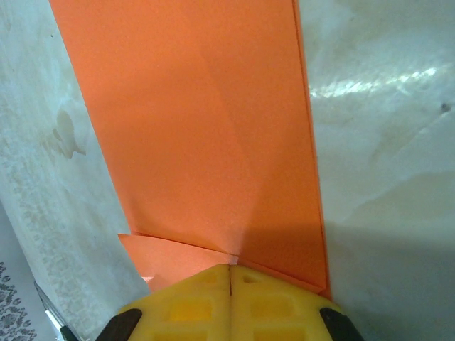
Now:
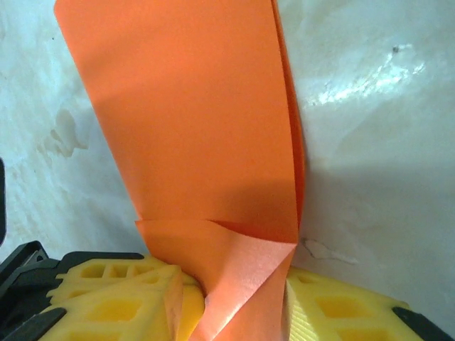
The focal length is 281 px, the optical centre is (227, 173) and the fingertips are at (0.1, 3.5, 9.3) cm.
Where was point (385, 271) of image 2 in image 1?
out of view
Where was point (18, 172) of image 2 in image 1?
[27, 163]
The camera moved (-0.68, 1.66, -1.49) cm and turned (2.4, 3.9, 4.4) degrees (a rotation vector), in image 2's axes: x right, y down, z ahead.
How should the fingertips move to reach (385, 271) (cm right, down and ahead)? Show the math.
Match in image 1: out of view, so can't triangulate
Depth ≈ 7.8 cm
Right of the camera = (x − centre x) × depth ÷ focal length = (385 − 227) × 7.8 ÷ 281 = 4.4 cm
Down from the camera = (y − centre y) × depth ÷ focal length = (271 − 173) × 7.8 ÷ 281 = 2.7 cm
From the fingertips = (right, down, depth) − fingertips = (4.4, 2.7, 7.8) − (0.1, 3.5, 9.3) = (4.3, -0.8, -1.5) cm
Between the fingers? maybe
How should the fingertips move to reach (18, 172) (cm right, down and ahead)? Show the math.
Match in image 1: (27, 163)
Lens distortion: small
Corrected for the turn = (27, 163) rotated by (-2.4, -3.9, -4.4) degrees = (-3, 192)
Shift in x = -3 − 18 = -21 px
Pixels from centre = -3 − 227 = -230 px
Depth = (focal length × move right − pixels from centre × move ahead) ÷ shift = (281 × (-0.68) − (-230) × (-1.49)) ÷ (-21) = (-191.08 − 342.7) ÷ (-21) = -533.78 ÷ (-21) = 25.4 cm
Right of the camera ≈ -19.2 cm
Down from the camera ≈ -0.1 cm
From the fingertips = (right, down, depth) − fingertips = (-19.2, -0.1, 25.4) − (0.1, 3.5, 9.3) = (-19.3, -3.6, 16.1) cm
Between the fingers? no
